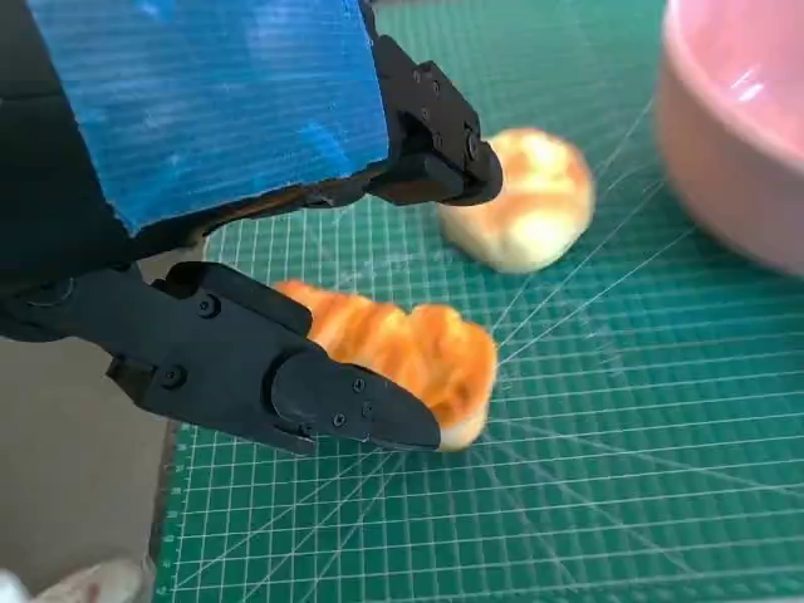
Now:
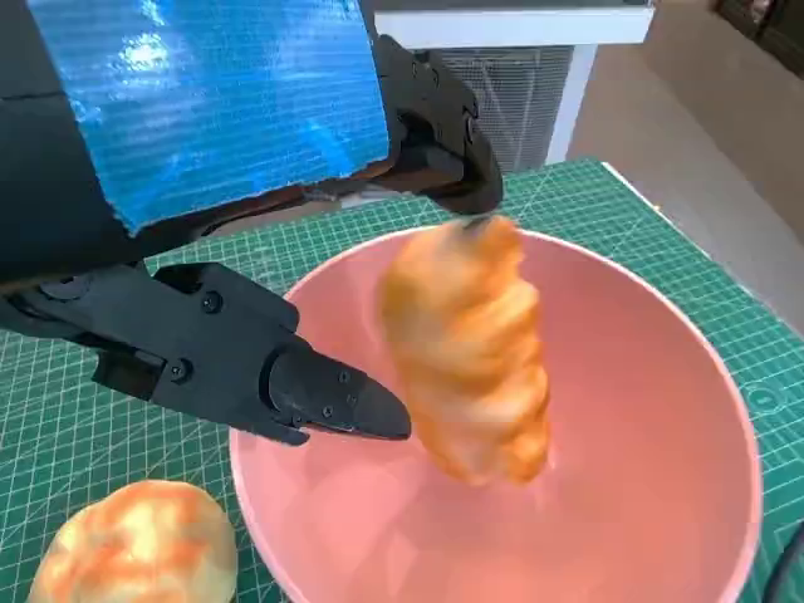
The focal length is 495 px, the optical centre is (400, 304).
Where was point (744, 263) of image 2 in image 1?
out of view
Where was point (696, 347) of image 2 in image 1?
out of view
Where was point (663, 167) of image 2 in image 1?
out of view
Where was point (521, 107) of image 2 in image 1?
out of view
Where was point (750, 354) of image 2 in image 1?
out of view
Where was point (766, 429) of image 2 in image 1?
out of view
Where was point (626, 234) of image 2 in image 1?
out of view
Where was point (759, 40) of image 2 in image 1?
out of view
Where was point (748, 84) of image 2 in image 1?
out of view
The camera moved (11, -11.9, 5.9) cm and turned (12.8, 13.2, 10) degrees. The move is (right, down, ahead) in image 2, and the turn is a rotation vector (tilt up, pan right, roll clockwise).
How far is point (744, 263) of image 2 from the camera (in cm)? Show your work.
In image 1: out of view, so can't triangulate
Depth ≈ 131.5 cm
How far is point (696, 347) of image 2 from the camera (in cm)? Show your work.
In image 1: out of view, so can't triangulate
Depth ≈ 20.3 cm
